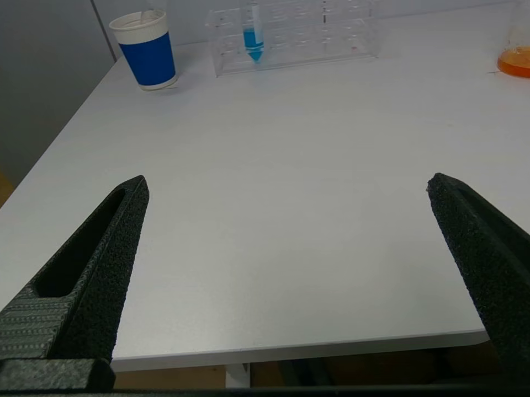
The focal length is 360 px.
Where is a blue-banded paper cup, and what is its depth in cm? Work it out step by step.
Position in the image: (142, 37)
Endpoints: (124, 54), (171, 46)
Size in the image = √((171 - 124)² + (54 - 46)²) = 48 px
Actual size ≈ 6.4 cm
Depth = focal length · actual size / size in the image = 360 · 6.4 / 48 = 48.0 cm
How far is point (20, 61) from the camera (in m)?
0.749
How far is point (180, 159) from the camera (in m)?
0.377
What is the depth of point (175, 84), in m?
0.527
